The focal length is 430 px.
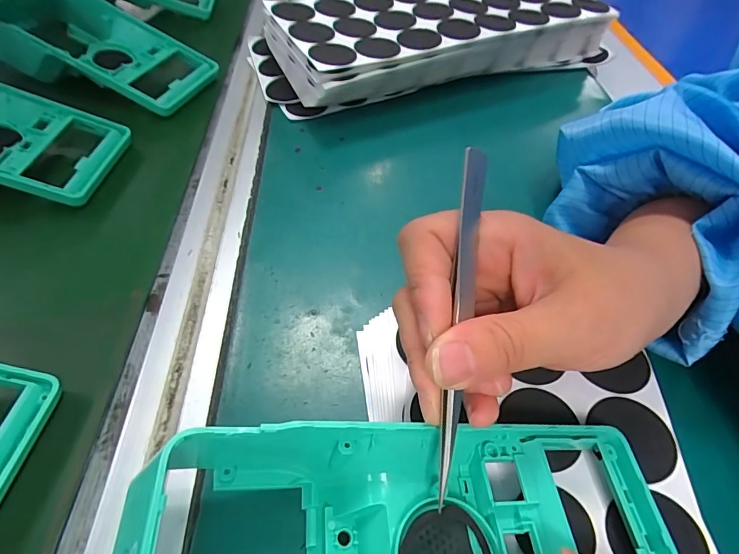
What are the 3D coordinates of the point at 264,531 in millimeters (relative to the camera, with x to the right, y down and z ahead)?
(-40, 97, 166)

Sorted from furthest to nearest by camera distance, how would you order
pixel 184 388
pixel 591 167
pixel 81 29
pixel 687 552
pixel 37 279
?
pixel 81 29 > pixel 37 279 > pixel 591 167 > pixel 184 388 > pixel 687 552

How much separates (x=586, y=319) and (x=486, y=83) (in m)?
0.325

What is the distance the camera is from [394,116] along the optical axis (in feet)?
1.179

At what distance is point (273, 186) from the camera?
292 mm

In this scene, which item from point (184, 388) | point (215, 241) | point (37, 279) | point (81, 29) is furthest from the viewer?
point (81, 29)

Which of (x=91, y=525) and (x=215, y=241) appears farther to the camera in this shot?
(x=215, y=241)

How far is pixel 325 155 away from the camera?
0.319 meters

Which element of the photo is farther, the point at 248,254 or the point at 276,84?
the point at 276,84

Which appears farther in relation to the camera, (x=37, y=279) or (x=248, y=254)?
(x=37, y=279)

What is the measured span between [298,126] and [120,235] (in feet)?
0.594

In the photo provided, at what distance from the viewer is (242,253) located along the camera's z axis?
0.834ft

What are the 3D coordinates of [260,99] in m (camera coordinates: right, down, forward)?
(-0.092, -0.149, 0.365)

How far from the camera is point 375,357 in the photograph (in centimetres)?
21.1

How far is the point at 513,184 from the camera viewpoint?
0.314m

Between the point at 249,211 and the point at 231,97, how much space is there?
148mm

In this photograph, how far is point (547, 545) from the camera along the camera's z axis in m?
0.145

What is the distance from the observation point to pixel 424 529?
15.1 centimetres

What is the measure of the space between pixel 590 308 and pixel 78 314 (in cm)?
39.9

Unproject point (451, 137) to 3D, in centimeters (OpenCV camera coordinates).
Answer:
(6.5, -11.0, 34.3)

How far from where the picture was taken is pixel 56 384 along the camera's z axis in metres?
0.196

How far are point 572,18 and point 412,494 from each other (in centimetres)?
41.6

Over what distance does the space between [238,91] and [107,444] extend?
0.295 m
